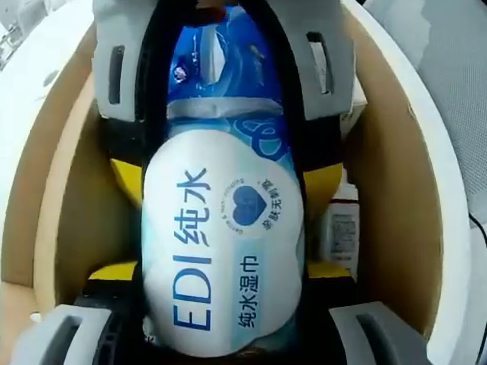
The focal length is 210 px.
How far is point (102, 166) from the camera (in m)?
0.10
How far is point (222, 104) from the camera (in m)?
0.12
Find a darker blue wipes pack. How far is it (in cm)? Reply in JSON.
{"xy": [222, 207], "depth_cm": 8.8}
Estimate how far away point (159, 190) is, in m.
0.10
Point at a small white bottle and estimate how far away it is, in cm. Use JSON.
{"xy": [340, 220], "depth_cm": 10.7}
